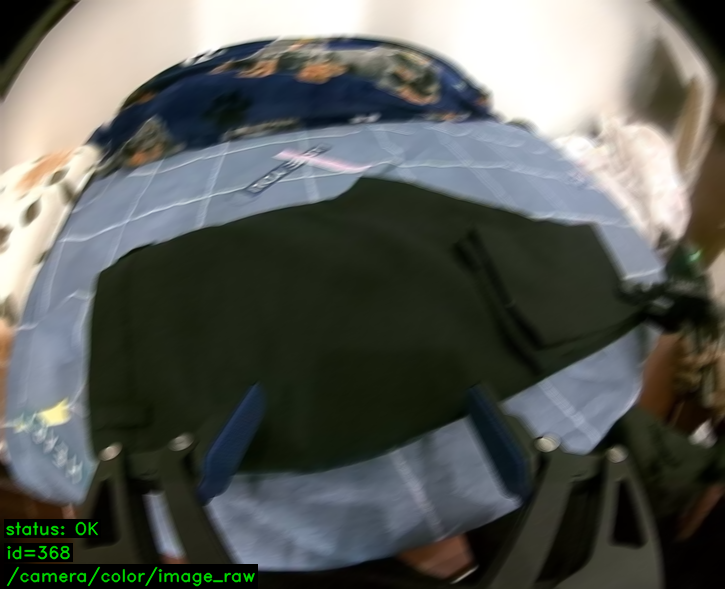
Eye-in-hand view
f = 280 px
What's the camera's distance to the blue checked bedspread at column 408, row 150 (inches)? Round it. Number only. 14
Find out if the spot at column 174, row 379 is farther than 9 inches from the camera nope
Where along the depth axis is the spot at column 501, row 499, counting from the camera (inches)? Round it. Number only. 5
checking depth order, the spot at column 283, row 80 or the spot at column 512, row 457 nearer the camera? spot at column 512, row 457
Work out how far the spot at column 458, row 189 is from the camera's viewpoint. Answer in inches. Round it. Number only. 13
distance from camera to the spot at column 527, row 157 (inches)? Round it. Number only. 17
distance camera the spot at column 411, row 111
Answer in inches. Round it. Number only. 17
